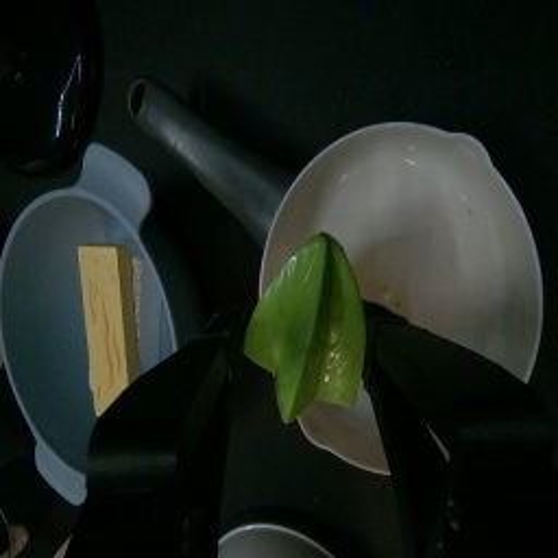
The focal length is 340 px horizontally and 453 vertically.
Measured from the camera, the yellow block located at (103, 328) is 19 centimeters away.
Going straight from the yellow block located at (103, 328) to pixel (245, 399) covers 9 centimeters.
The camera's distance to pixel (365, 219) comes out to 17 centimeters.
Pixel (144, 343) lies at roughly 21 centimeters from the camera.
The straight-line distance between pixel (365, 219) and pixel (450, 321) is 5 centimeters.
